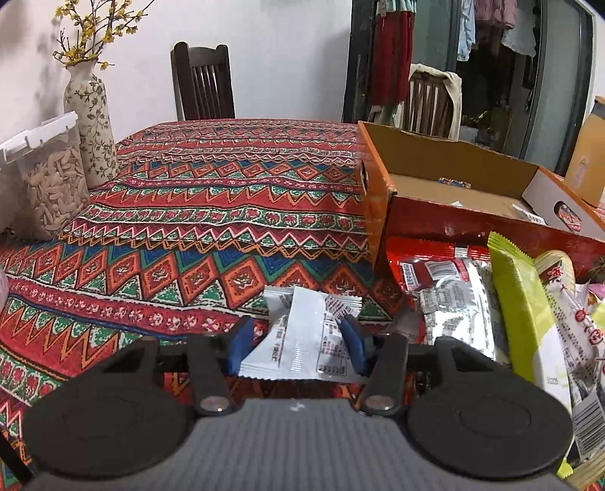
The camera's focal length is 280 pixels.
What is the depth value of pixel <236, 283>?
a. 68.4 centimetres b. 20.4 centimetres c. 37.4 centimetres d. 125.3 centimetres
b.
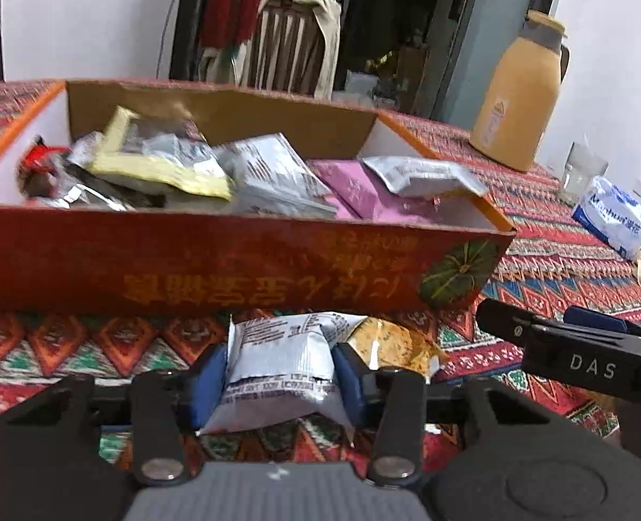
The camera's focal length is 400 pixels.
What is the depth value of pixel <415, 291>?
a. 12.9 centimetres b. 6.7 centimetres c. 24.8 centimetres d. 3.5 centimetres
c.
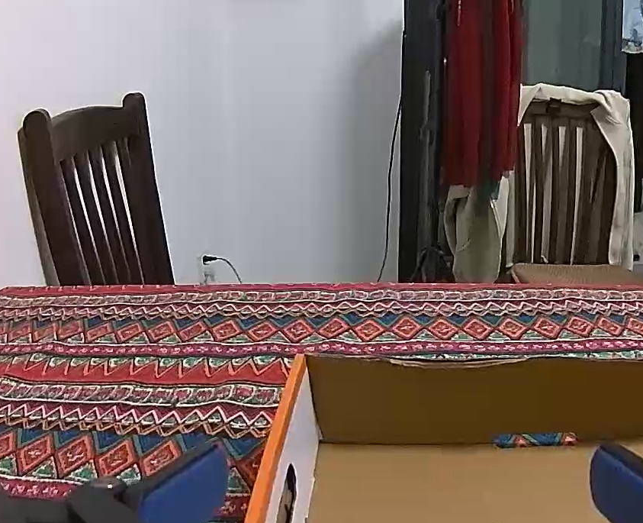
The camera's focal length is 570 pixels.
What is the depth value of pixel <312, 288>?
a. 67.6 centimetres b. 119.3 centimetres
a.
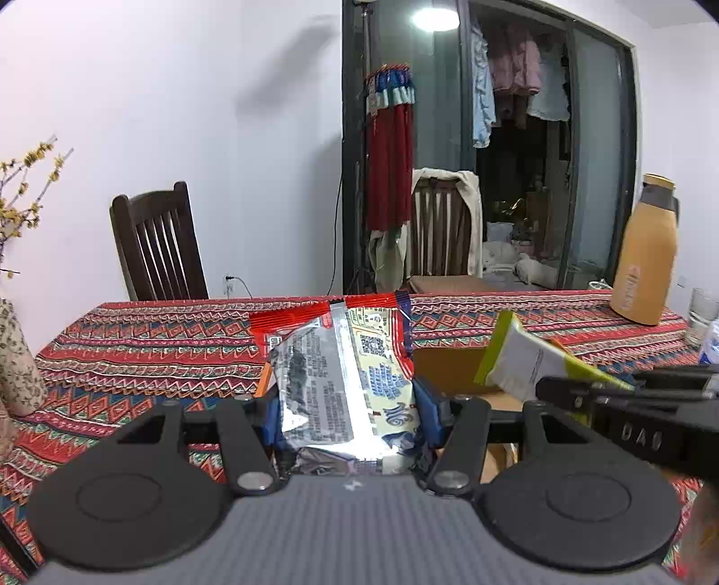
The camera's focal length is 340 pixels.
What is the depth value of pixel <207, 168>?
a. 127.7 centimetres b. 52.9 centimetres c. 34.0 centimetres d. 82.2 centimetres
a.
